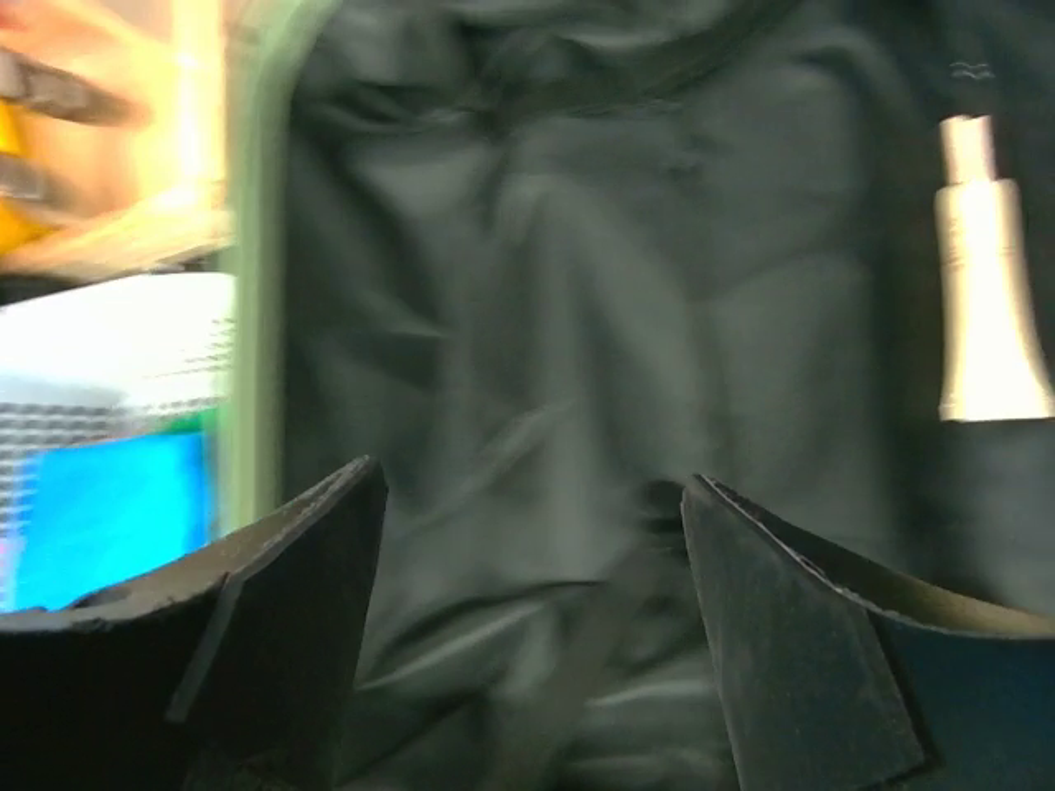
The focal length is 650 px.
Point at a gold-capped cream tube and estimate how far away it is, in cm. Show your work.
Location: (994, 361)
Edges: (993, 148), (997, 418)
Apparent size = sqrt((997 - 993)**2 + (418 - 148)**2) = 270 px
Actual size ~ 10.9 cm
Depth = focal length * actual size / apparent size = 650 * 10.9 / 270 = 26.2 cm
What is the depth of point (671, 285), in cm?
30.5
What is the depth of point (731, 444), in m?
0.296
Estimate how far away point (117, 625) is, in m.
0.061
